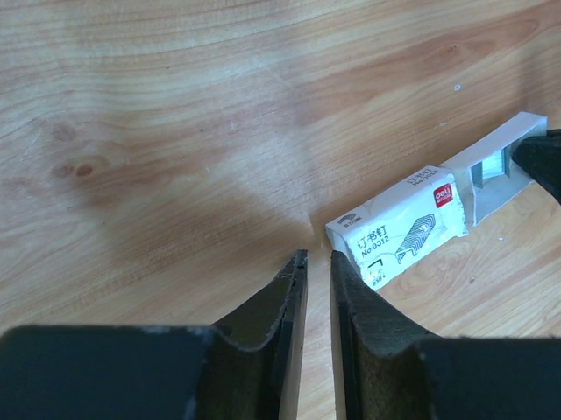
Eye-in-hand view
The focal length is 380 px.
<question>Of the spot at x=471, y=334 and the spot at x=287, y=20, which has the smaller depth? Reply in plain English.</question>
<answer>The spot at x=287, y=20 is closer.</answer>
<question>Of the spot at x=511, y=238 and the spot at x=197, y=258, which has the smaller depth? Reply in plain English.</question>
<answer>The spot at x=197, y=258 is closer.</answer>
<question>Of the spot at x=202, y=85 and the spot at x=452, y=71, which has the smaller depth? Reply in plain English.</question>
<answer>The spot at x=202, y=85 is closer.</answer>
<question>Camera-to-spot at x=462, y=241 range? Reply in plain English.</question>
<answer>About 18.6 centimetres.</answer>
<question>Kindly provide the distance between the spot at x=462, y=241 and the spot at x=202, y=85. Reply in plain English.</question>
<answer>roughly 14.5 centimetres</answer>
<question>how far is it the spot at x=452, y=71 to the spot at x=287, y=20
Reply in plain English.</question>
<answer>Close to 7.6 centimetres.</answer>
